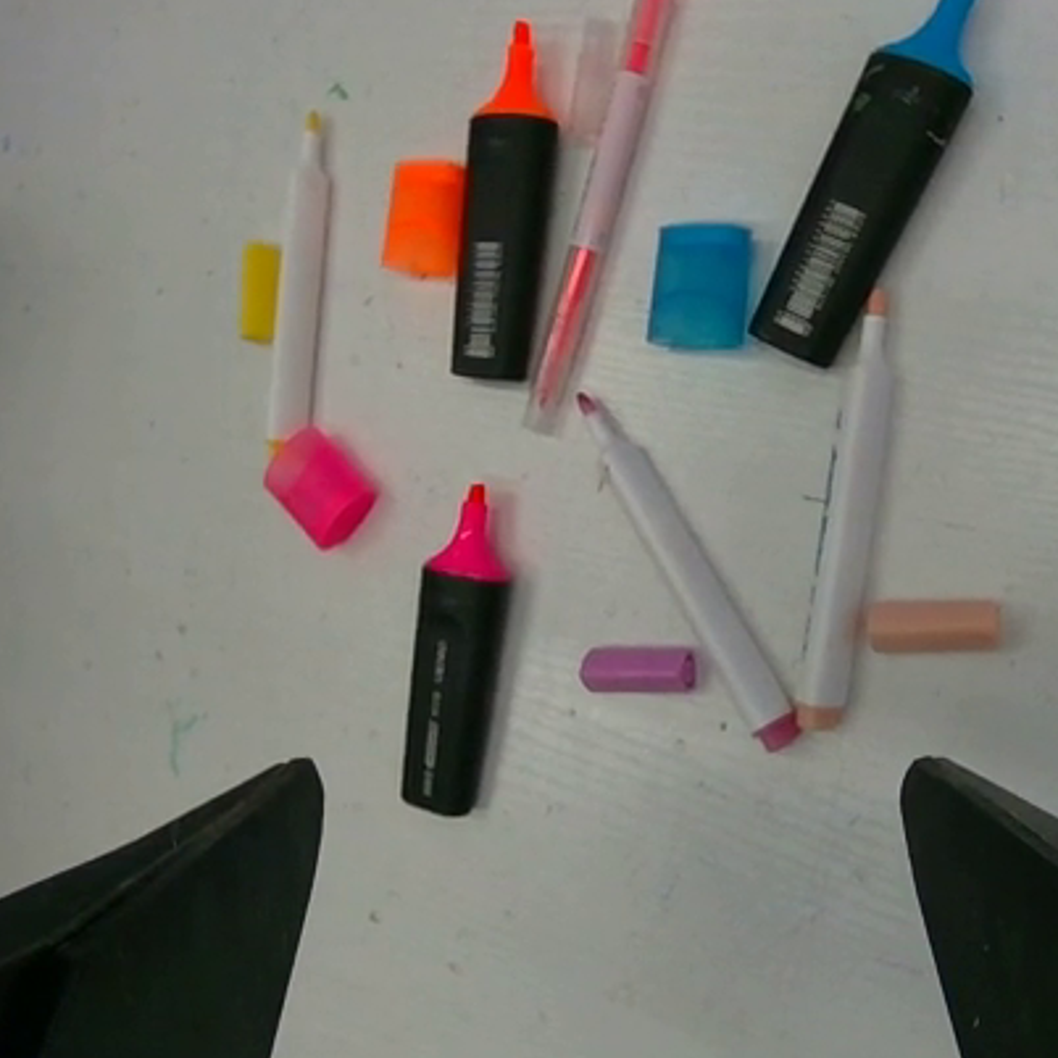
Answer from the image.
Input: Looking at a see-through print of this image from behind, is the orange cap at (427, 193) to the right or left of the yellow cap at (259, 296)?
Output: left
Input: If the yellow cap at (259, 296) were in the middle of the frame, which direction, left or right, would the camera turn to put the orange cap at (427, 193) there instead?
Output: right
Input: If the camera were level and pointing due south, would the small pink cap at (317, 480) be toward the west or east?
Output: east
